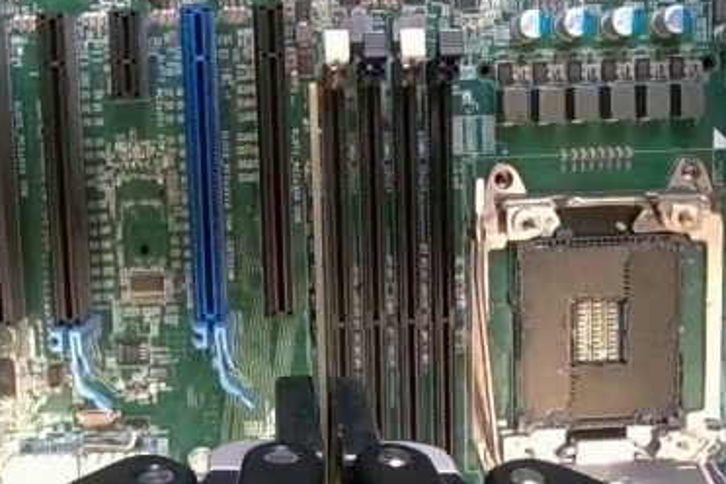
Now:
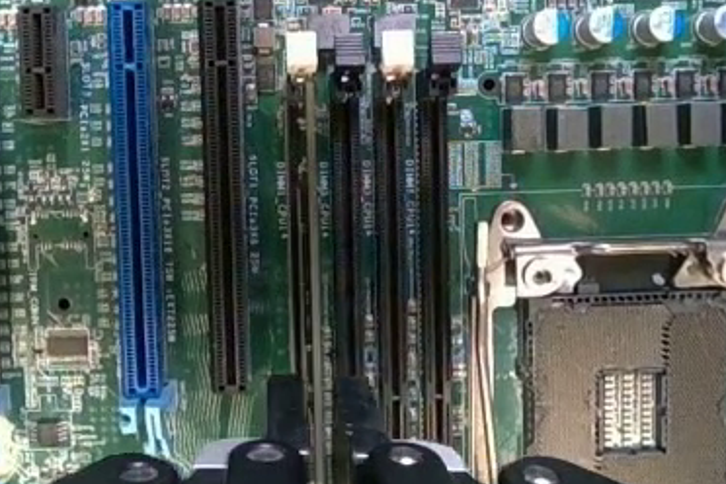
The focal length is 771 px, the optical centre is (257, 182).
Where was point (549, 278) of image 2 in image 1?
[533, 225]
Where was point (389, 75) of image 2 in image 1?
[405, 63]
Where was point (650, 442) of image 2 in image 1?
[615, 356]
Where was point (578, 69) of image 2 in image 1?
[556, 57]
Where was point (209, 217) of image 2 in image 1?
[262, 178]
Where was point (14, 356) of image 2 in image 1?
[104, 292]
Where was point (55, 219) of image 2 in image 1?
[136, 181]
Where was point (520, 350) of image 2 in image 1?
[510, 283]
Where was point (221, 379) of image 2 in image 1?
[273, 306]
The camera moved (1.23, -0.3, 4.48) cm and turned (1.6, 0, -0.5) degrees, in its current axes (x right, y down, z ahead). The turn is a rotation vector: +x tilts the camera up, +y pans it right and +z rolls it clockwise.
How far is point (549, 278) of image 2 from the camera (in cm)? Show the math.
In image 1: (533, 225)
Lens distortion: small
With the camera's turn undone = (533, 225) rotated by (-1.6, 0, 0.5) degrees = (533, 249)
Parallax in y = 249 - 278 = -29 px
Pixels from centre = 249 - 182 = 67 px
Depth = (focal length * move down - pixels from centre * move ahead) / parallax = (771 * (-0.3) - 67 * 4.48) / (-29) = (-231.3 - 300.16) / (-29) = -531.46 / (-29) = 18.3 cm
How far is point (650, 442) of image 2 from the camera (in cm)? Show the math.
In image 1: (615, 356)
Lens distortion: small
With the camera's turn undone = (615, 356) rotated by (-1.6, 0, 0.5) degrees = (616, 382)
Parallax in y = 382 - 442 = -60 px
Pixels from centre = 382 - 182 = 200 px
Depth = (focal length * move down - pixels from centre * move ahead) / parallax = (771 * (-0.3) - 200 * 4.48) / (-60) = (-231.3 - 896) / (-60) = -1127.3 / (-60) = 18.8 cm
